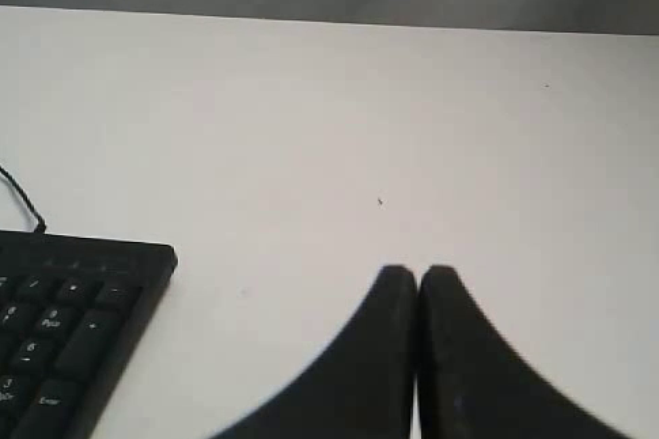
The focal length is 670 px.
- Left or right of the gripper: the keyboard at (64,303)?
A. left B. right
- A.
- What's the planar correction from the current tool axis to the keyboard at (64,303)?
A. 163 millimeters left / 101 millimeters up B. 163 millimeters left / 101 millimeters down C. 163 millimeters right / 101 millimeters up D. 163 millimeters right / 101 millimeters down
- B.
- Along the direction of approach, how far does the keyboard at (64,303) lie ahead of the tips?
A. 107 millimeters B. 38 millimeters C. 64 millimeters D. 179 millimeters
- D.
